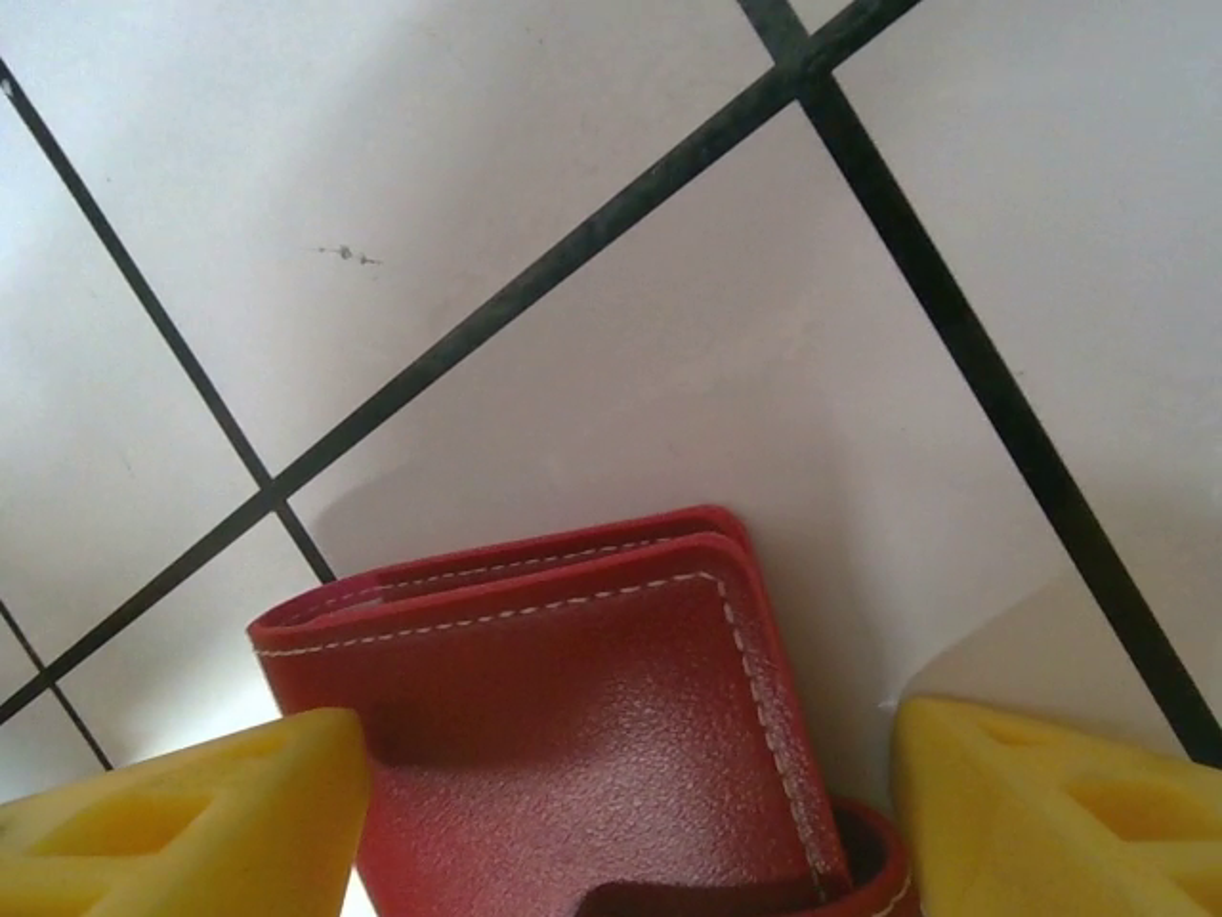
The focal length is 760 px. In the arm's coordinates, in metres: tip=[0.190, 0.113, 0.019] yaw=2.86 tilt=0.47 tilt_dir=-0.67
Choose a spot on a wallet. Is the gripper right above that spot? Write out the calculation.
Wallet: pixel (575, 702)
Where the gripper would land: (627, 745)
Error right in the image ≈ -0.003 m
Error up in the image ≈ 0.010 m
Image right, in the arm's axes = (cos(yaw), sin(yaw)) = (cos(2.86), sin(2.86)) = (-0.961, 0.278)
Image up, in the arm's axes = (-sin(yaw), cos(yaw)) = (-0.278, -0.961)
Move = error right × image right + error up × image up = -0.003 × (-0.961, 0.278) + 0.010 × (-0.278, -0.961) = (0.000, -0.010) m
Target = tip + move = (0.190, 0.113) + (0.000, -0.010) = (0.190, 0.103) m
Distance to move = √(0.000² + (-0.010)²) = 0.010 m
Lined up (within 0.02 m)? 0.010 < 0.02, so yes
